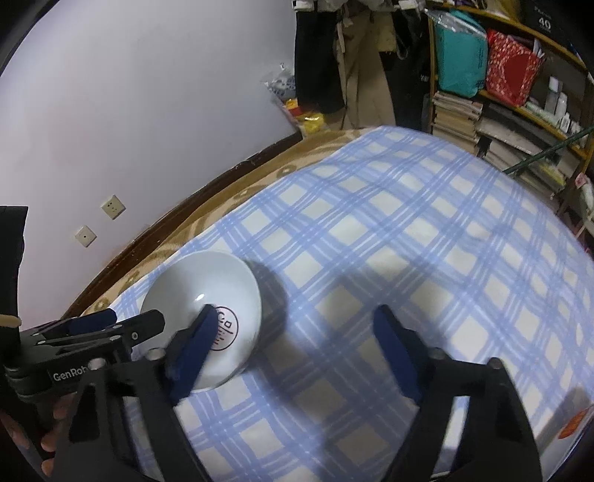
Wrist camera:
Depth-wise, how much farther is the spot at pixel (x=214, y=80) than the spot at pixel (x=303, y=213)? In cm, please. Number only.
45.5
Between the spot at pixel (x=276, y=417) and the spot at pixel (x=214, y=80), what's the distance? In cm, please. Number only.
103.0
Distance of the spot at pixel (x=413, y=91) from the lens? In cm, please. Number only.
68.8
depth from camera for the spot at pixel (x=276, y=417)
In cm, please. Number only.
13.4
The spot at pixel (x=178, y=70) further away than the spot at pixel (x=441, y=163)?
Yep
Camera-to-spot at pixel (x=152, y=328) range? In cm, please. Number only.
13.4
